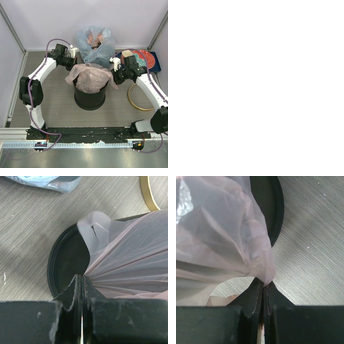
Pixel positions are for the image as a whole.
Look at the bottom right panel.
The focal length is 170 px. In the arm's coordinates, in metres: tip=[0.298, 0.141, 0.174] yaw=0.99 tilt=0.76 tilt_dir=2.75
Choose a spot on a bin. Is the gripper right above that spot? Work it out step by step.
Bin: at (271, 201)
Where the gripper would land: (280, 258)
Gap right in the image ≈ -0.015 m
Gap up in the image ≈ 0.099 m
Image right, in the arm's axes = (cos(yaw), sin(yaw)) = (cos(0.99), sin(0.99)) = (0.549, 0.836)
Image up, in the arm's axes = (-sin(yaw), cos(yaw)) = (-0.836, 0.549)
Move = gap right · image right + gap up · image up = -0.015 · (0.549, 0.836) + 0.099 · (-0.836, 0.549) = (-0.091, 0.042) m
New position = tip + move = (0.298, 0.141) + (-0.091, 0.042) = (0.207, 0.183) m
Length of the move = √((-0.091)² + 0.042²) = 0.100 m
Lined up (within 0.02 m)? 0.100 ≥ 0.02, so no
